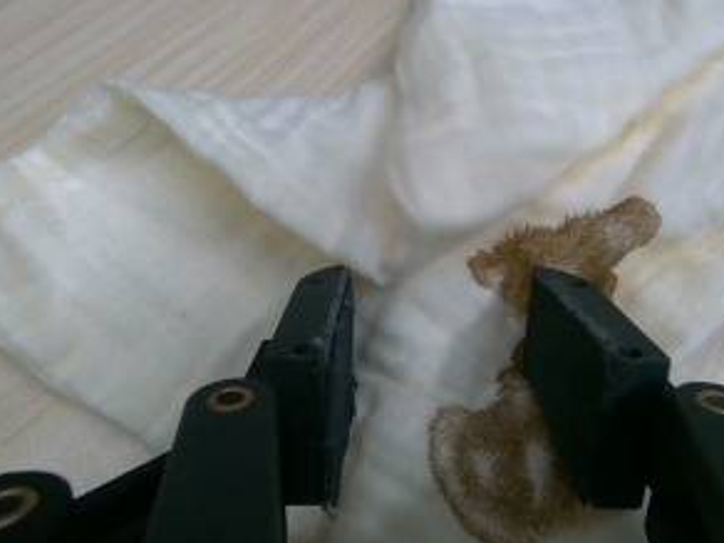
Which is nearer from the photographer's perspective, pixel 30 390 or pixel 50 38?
pixel 30 390

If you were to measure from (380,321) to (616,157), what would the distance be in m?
0.064

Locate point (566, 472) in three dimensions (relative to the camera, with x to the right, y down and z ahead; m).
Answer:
(0.032, 0.031, 0.081)

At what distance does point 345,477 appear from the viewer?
85mm

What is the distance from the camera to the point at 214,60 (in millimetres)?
148

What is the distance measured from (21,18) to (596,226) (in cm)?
15.8

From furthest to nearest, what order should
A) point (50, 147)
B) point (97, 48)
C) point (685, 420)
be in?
point (97, 48)
point (50, 147)
point (685, 420)

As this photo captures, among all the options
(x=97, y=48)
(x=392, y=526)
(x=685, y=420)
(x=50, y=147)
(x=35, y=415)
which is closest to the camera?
(x=685, y=420)

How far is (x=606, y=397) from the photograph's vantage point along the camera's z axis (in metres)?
0.068

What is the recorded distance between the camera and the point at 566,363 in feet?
0.256

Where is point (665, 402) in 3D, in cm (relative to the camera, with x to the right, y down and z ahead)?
(3.9, 1.7, 6.6)

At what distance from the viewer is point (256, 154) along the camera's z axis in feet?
0.327

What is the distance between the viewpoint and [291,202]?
3.93 inches

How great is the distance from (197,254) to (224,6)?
3.20 inches

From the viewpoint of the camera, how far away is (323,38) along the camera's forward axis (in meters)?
0.153

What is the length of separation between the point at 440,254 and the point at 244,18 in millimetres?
100

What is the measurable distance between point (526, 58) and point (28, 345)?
116 mm

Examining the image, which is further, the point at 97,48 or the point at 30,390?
the point at 97,48

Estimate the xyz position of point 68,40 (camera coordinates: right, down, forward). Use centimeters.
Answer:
(-7.8, -6.2, 14.8)

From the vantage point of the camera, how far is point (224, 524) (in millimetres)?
50

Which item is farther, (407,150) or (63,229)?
(63,229)

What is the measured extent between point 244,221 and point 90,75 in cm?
7.1

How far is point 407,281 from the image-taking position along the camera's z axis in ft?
0.325
